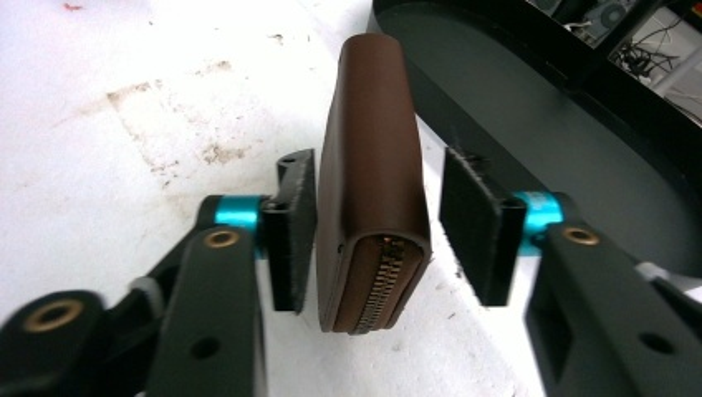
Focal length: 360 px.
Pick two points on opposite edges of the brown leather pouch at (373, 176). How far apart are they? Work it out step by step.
Real size ≈ 11.4 cm
Endpoints: (373, 35), (373, 330)
Size in the image = 330 - 35 = 295 px
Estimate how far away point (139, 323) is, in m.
0.068
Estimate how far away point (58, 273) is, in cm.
15.2
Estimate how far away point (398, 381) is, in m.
0.153
